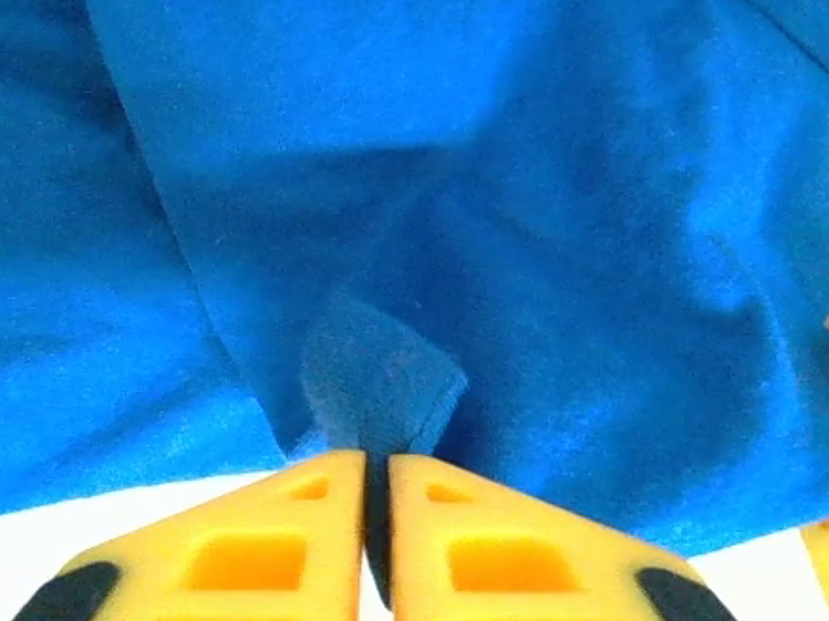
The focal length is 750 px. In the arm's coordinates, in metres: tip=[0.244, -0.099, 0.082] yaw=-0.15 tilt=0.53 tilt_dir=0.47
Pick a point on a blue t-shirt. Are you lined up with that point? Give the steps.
Blue t-shirt: pixel (254, 112)
Going straight down, the gripper lands at: (325, 430)
Gap right in the picture ≈ 0.000 m
Gap up in the picture ≈ 0.046 m
Picture right, in the arm's axes = (cos(yaw), sin(yaw)) = (cos(-0.15), sin(-0.15)) = (0.989, -0.149)
Picture up, in the arm's axes = (-sin(yaw), cos(yaw)) = (0.149, 0.989)
Move = gap right · picture right + gap up · picture up = 0.000 · (0.989, -0.149) + 0.046 · (0.149, 0.989) = (0.007, 0.045) m
Goal = tip + move = (0.244, -0.099) + (0.007, 0.045) = (0.251, -0.054) m
Distance to move = √(0.007² + 0.045²) = 0.046 m
Lined up (within 0.02 m)? 0.046 ≥ 0.02, so no
